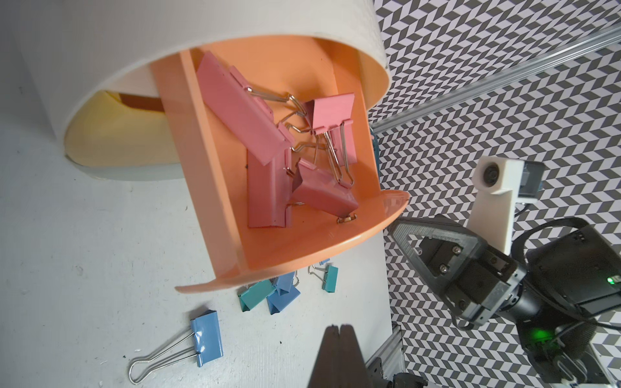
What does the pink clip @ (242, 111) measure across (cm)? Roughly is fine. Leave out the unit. 2
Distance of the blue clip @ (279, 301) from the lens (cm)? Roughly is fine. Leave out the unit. 35
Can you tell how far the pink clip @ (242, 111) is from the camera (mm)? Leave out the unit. 114
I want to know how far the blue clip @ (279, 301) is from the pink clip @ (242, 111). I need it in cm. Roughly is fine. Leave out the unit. 30
